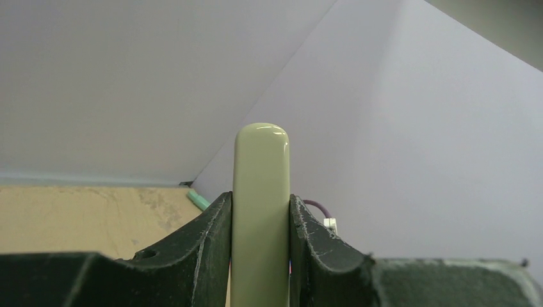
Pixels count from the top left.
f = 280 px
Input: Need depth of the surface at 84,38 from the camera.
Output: The depth of the surface at 84,38 is 472 mm.
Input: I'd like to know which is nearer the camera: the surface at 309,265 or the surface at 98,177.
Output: Comparing the surface at 309,265 and the surface at 98,177, the smaller distance from the camera belongs to the surface at 309,265.
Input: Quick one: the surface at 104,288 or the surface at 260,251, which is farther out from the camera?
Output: Seen from the camera, of the surface at 260,251 and the surface at 104,288 the further one is the surface at 260,251.
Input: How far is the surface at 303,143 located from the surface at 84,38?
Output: A string stretched from the surface at 303,143 to the surface at 84,38 would measure 607 mm.
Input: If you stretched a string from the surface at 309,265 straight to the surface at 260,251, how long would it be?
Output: From the surface at 309,265 to the surface at 260,251 it is 58 mm.
